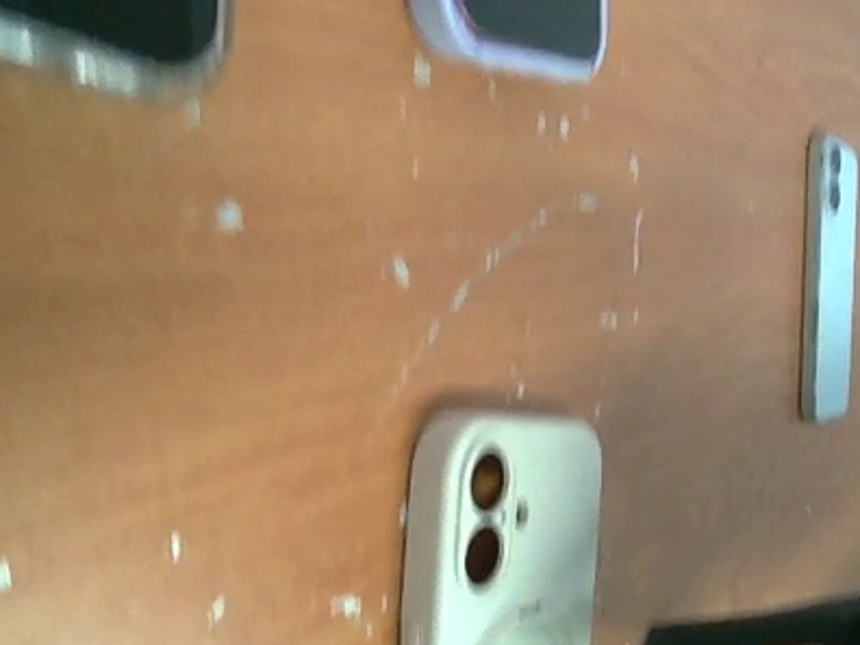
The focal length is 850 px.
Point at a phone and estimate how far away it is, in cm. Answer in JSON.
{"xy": [832, 161], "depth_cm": 43.5}
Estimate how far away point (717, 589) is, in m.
0.357
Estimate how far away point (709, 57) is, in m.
0.320
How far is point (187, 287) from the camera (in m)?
0.148
